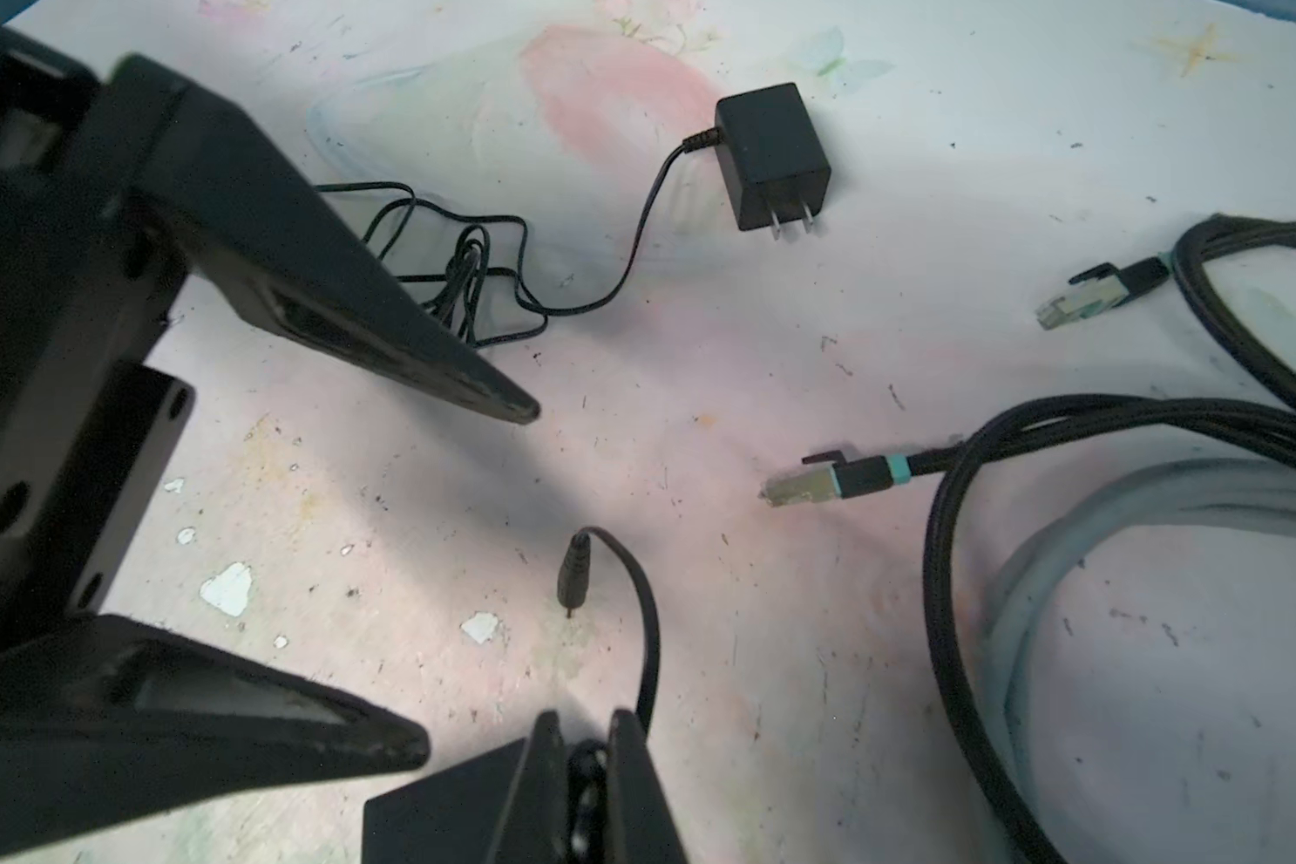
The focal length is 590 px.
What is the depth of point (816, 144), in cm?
23.5
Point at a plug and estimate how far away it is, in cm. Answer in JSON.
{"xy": [776, 171], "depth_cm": 23.2}
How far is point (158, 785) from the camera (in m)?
0.086
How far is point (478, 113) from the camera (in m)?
0.314
